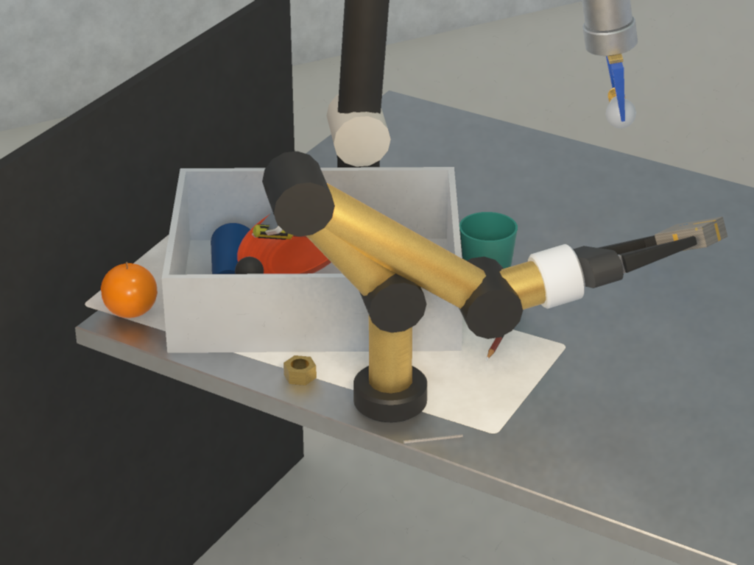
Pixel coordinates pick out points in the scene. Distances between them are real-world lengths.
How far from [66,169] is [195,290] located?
0.444 metres

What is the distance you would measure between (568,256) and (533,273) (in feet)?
0.160

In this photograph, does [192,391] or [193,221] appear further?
[192,391]

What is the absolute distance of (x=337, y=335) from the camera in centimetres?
251.9

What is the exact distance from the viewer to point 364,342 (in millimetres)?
2525

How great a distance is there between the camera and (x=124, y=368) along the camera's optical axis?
10.194 feet

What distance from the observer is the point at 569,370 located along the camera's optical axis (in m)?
2.495

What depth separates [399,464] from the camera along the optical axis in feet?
12.311

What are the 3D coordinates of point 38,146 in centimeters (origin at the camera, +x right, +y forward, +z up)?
(-49.8, 273.9, 20.1)

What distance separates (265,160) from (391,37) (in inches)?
85.33

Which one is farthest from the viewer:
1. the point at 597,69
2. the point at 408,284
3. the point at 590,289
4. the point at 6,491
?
the point at 597,69

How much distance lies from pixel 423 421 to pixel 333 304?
0.693 ft

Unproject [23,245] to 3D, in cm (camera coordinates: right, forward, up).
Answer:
(-52.7, 277.3, 5.5)

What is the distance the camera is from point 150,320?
8.528 ft

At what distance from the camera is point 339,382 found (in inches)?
97.36

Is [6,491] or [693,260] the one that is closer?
[693,260]

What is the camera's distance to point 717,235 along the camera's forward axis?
7.819 ft
